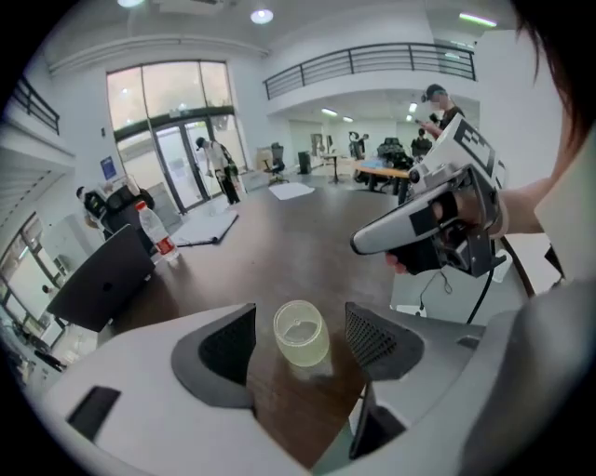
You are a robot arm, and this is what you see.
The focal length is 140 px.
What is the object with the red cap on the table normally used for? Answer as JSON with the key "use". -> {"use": "holding a drink"}
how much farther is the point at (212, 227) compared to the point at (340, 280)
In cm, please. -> 24 cm
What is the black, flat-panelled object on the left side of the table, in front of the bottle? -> It looks like an open laptop seen from behind.
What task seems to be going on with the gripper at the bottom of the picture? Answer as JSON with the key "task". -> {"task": "picking up or placing a cup on the table"}
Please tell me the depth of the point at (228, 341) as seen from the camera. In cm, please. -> 7 cm
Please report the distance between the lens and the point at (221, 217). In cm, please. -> 61 cm
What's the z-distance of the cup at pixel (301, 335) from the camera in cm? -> 20 cm
